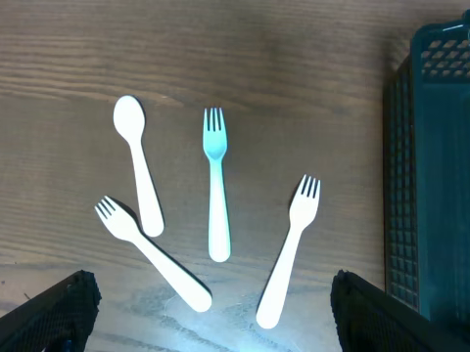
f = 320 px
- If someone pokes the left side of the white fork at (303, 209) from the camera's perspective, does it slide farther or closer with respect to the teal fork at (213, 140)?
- farther
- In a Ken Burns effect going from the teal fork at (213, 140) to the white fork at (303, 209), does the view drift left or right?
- right
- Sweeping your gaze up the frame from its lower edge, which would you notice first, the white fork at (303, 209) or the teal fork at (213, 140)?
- the white fork
